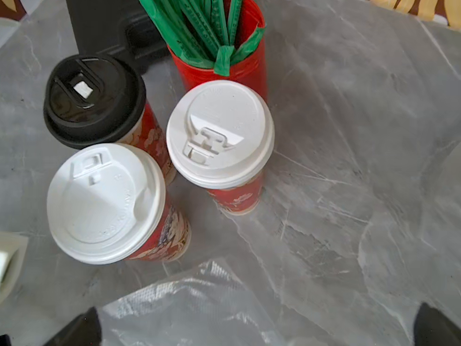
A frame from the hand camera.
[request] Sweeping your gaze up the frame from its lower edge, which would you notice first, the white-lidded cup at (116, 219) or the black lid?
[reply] The white-lidded cup
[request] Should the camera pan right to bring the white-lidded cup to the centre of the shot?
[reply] No
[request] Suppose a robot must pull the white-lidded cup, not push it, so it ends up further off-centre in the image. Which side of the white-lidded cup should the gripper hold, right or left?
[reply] Left
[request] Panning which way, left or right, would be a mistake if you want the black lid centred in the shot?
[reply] Right
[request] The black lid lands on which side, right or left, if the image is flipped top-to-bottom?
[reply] Left
